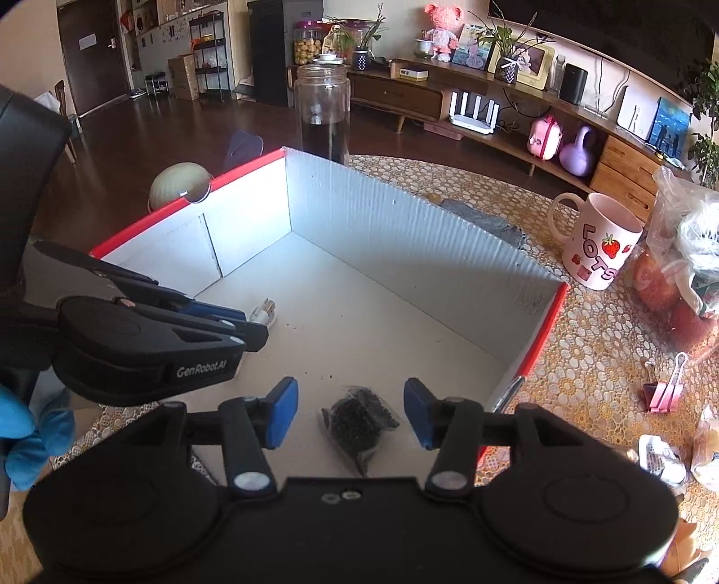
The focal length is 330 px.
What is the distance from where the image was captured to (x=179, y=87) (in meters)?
2.544

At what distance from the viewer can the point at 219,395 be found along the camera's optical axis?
245 mm

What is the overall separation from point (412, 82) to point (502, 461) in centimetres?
183.0

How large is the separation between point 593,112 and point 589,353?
1657mm

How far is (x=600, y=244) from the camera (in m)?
0.292

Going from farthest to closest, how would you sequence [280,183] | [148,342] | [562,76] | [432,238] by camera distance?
[562,76] > [280,183] > [432,238] > [148,342]

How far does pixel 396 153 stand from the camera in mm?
1579

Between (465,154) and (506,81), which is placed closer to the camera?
(506,81)

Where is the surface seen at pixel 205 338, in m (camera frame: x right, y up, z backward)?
(-0.058, -0.012, -0.124)

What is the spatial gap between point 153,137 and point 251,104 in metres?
0.832

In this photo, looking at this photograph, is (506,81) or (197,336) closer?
(197,336)

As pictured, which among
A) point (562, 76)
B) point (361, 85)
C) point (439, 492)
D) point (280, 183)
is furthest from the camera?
point (361, 85)

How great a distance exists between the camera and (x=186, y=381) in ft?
0.354

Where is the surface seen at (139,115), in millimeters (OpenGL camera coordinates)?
(-2213, 1995, -2535)

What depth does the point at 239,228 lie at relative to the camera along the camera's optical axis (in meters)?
0.306

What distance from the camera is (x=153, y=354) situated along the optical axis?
9.1 centimetres

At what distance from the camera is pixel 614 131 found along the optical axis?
98.5cm

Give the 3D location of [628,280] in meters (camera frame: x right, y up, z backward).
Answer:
(0.376, 0.036, -0.341)

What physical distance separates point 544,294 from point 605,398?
14.8 cm

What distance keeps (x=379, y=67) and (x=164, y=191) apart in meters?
1.915

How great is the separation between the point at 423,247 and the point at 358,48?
203.2 centimetres

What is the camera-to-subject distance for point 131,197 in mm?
1428
